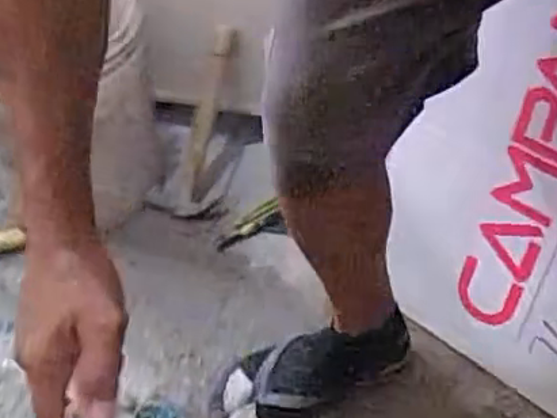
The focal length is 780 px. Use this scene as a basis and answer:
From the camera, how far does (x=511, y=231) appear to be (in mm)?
935

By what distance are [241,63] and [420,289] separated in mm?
445

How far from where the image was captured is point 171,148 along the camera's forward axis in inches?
49.18

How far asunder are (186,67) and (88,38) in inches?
26.74

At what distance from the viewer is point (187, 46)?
3.887 ft

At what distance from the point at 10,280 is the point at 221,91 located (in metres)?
0.427

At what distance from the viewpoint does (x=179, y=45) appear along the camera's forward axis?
1.184m

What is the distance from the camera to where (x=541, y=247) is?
35.68 inches

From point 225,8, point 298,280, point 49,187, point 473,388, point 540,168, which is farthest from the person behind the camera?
point 225,8

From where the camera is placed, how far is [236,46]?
3.914ft

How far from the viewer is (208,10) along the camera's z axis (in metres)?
1.181

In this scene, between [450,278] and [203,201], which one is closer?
[450,278]

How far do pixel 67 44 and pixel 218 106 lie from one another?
0.694 m

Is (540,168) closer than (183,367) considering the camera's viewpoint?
Yes

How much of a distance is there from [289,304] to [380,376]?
155mm

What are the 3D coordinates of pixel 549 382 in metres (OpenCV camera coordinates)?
(0.314, 0.200, 0.927)

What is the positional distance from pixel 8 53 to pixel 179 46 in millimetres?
706

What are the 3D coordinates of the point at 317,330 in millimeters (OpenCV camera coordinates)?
(50, 156, 1012)

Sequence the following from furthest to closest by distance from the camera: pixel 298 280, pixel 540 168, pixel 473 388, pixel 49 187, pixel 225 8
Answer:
1. pixel 225 8
2. pixel 298 280
3. pixel 473 388
4. pixel 540 168
5. pixel 49 187

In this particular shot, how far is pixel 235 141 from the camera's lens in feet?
3.973

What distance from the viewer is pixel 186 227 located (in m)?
1.217

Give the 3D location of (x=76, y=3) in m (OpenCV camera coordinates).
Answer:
(-0.135, -0.137, 0.510)
